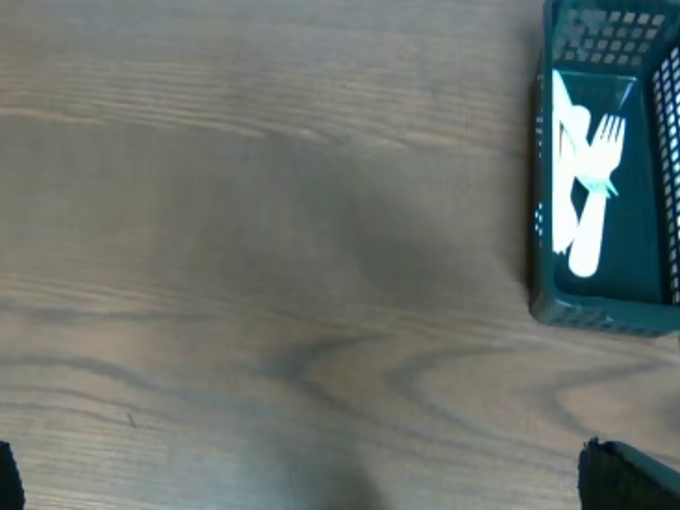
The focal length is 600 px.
(1) How far is the spot at x=267, y=117 from where the picture was taken?
Solution: 57.6 centimeters.
(2) Distance of the spot at x=312, y=267 from the lens?
Solution: 51.4 centimeters.
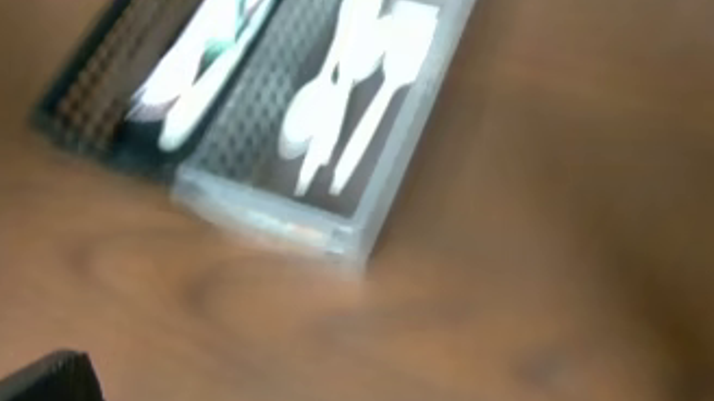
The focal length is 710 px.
(3) How far is the spot at x=260, y=99 from where the picture was taken?
Solution: 50.7 centimeters.
(4) Distance of the spot at x=94, y=192 from the lens?
Solution: 55.3 centimeters.
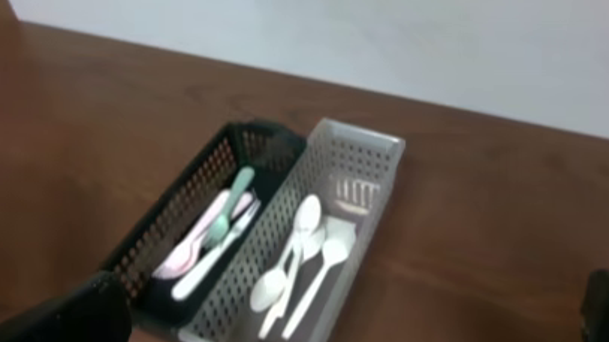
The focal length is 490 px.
(5) How far is the spot at x=510, y=335 from where the picture was taken?
Solution: 53.7 centimeters.
(6) Distance of the spot at x=160, y=156 from the lens?
Solution: 77.9 centimeters.
